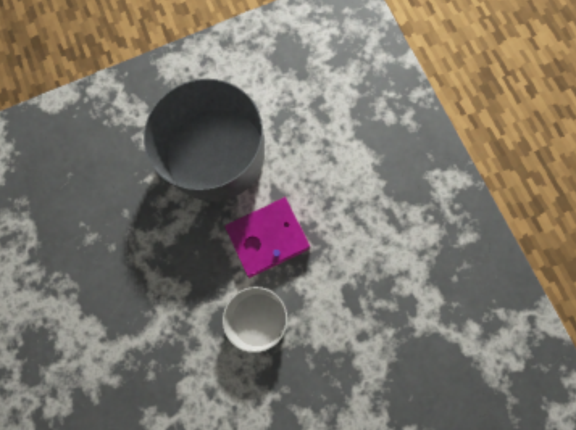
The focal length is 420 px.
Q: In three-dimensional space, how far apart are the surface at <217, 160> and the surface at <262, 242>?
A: 134 millimetres.
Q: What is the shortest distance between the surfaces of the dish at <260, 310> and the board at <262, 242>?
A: 17 millimetres.
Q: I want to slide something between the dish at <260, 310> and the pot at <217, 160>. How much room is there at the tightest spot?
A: 121 millimetres.
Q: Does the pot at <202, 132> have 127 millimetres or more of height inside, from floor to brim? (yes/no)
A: No.
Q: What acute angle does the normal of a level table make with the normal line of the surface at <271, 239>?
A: 0 deg.
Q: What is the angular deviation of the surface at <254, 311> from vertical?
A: 90 deg.
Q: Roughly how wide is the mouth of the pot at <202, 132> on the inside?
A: 142 millimetres.
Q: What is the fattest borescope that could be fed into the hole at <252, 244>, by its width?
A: 22 millimetres.
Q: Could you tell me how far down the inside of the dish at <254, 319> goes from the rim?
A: 24 millimetres.
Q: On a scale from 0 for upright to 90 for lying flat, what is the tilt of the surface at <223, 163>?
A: 90 deg.
